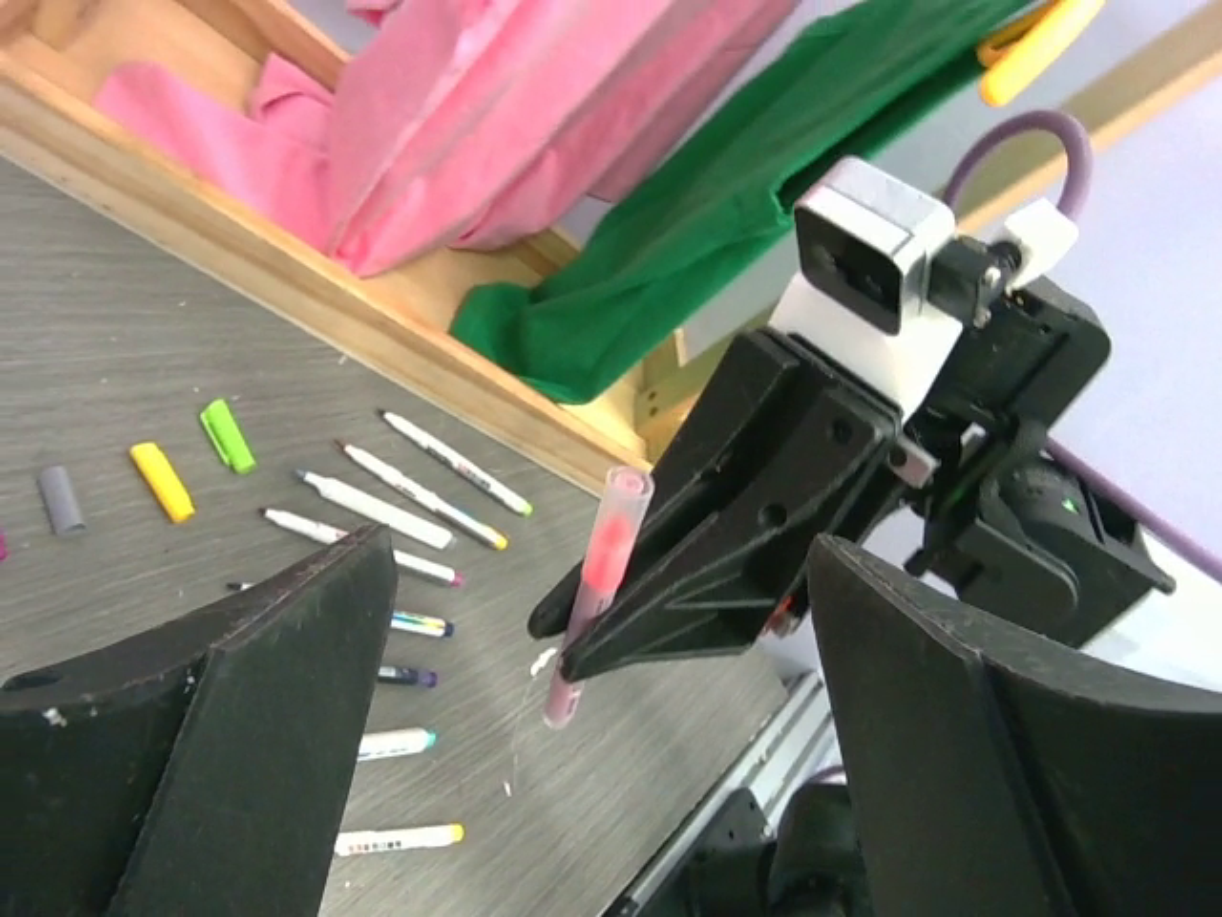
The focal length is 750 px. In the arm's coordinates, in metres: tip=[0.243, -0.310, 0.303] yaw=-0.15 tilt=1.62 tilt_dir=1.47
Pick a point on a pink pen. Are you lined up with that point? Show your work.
Pink pen: at (631, 488)
Spot straight below the gripper: (94, 848)
Gap right in the image: about 0.026 m
Gap up in the image: about 0.041 m
Image right, in the arm's axes = (cos(yaw), sin(yaw)) = (cos(-0.15), sin(-0.15)) = (0.989, -0.149)
Image up, in the arm's axes = (-sin(yaw), cos(yaw)) = (0.149, 0.989)
Move = gap right * image right + gap up * image up = 0.026 * (0.989, -0.149) + 0.041 * (0.149, 0.989) = (0.032, 0.037) m
Target = tip + move = (0.243, -0.310) + (0.032, 0.037) = (0.275, -0.273) m
Distance to move = sqrt(0.032^2 + 0.037^2) = 0.049 m
Lined up (within 0.02 m)? 0.049 >= 0.02, so no
